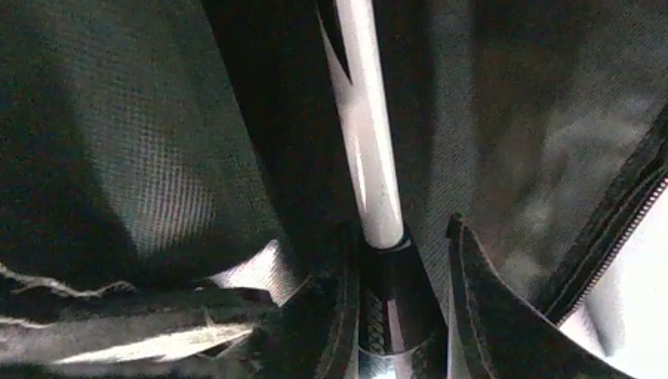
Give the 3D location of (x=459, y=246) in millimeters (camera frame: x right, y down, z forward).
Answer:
(24, 11, 120)

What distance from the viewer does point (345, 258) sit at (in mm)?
116

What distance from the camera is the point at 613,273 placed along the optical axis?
0.204m

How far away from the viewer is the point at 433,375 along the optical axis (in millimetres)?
116

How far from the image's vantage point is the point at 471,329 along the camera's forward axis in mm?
83

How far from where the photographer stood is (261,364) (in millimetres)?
73

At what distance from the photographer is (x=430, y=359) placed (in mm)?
116

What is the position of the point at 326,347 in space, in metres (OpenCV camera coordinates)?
(-0.001, 0.019, 0.079)

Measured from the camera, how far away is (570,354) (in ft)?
0.239

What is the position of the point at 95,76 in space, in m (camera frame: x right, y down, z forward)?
(-0.034, -0.016, 0.096)

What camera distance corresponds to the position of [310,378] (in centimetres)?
6.8

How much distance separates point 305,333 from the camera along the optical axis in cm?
8.4
